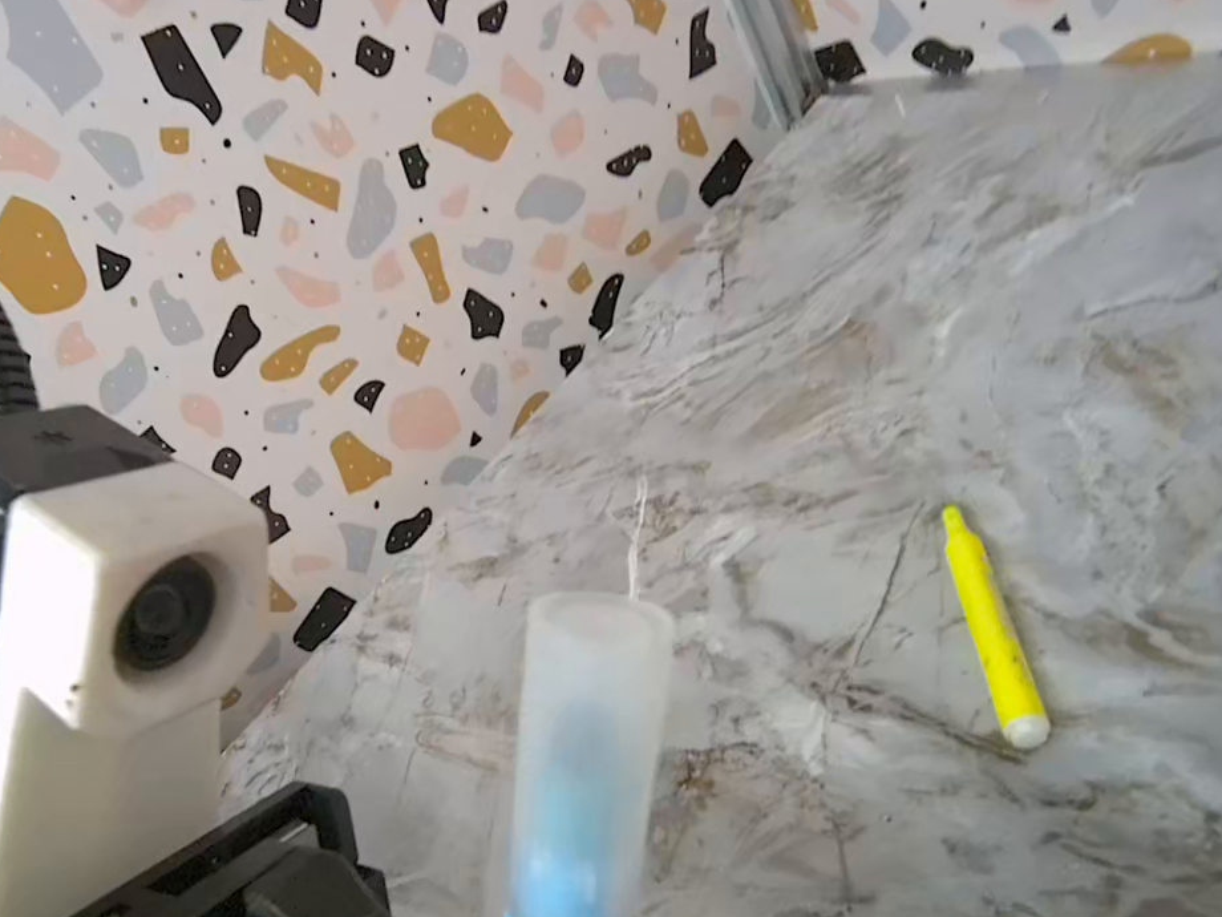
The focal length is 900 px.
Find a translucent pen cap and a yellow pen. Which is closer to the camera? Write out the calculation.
Translucent pen cap: at (595, 675), depth ≈ 9.2 cm
Yellow pen: at (967, 558), depth ≈ 39.0 cm
Comparison: 9.2 < 39.0
Answer: translucent pen cap
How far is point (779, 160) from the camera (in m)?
0.703
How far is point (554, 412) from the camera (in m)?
0.679
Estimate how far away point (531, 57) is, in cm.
67.4
